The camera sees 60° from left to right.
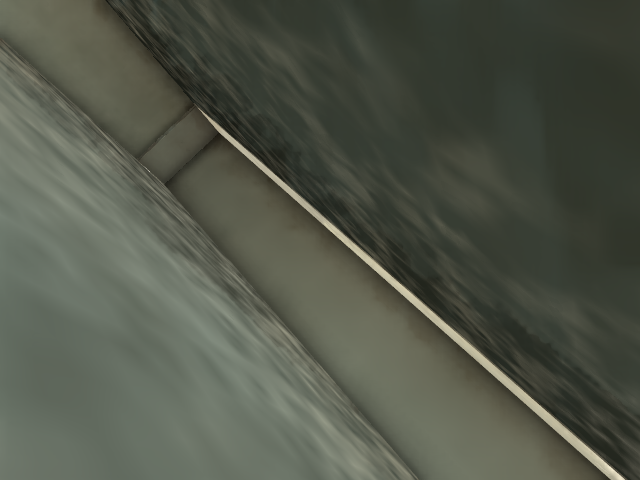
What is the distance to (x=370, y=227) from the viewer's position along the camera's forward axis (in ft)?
1.746

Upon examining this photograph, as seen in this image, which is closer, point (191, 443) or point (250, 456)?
point (191, 443)

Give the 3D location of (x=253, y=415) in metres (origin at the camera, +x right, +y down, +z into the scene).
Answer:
(-0.036, 0.094, 0.295)

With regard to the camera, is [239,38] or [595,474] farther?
[595,474]

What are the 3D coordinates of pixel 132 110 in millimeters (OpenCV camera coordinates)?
(-331, -229, 970)

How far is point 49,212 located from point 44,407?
0.171m

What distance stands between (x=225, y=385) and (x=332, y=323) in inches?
19.61

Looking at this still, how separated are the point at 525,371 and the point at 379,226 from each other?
0.178 m

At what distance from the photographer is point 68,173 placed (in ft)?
1.343

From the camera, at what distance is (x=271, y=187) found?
96.6cm

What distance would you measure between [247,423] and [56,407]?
0.140 metres

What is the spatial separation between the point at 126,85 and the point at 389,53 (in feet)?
2.773

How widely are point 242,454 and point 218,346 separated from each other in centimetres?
12.9

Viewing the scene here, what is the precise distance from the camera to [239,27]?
337 millimetres

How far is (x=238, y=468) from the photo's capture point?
0.714 feet

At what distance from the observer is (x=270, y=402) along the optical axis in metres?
0.350

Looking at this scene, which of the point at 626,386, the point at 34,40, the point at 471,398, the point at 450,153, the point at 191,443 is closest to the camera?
the point at 191,443

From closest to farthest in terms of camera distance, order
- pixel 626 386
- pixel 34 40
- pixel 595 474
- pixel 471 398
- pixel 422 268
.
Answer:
1. pixel 626 386
2. pixel 422 268
3. pixel 595 474
4. pixel 471 398
5. pixel 34 40

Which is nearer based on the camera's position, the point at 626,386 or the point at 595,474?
the point at 626,386

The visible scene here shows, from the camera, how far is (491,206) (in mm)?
236

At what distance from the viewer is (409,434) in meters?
0.673

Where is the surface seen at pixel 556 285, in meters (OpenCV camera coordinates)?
(0.107, 0.021, 0.248)

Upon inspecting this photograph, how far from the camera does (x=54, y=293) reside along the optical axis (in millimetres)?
208
